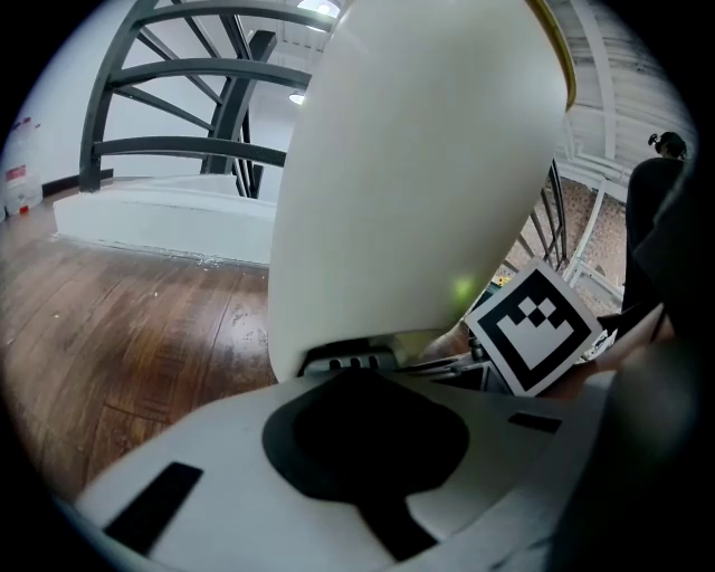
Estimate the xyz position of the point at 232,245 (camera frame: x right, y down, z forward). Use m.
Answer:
(-0.312, -0.096, 0.359)

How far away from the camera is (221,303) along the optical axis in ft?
0.830

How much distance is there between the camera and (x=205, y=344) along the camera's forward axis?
0.584 feet

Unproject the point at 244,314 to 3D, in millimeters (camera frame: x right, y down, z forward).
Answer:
(-195, 53, 255)

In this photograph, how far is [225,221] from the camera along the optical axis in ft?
1.074

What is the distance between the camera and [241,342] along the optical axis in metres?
0.209

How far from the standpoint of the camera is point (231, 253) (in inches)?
14.39

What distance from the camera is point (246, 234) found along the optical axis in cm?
36.1

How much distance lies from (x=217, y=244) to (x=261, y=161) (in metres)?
0.239

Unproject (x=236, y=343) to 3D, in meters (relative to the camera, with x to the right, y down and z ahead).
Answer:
(-0.175, 0.086, 0.204)

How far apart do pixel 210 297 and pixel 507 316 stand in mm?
401

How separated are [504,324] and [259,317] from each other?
31.7 cm

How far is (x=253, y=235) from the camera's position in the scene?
0.369 metres

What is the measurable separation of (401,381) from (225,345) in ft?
0.783

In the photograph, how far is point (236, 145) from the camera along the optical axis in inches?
11.68

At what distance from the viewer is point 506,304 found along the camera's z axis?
0.086 metres
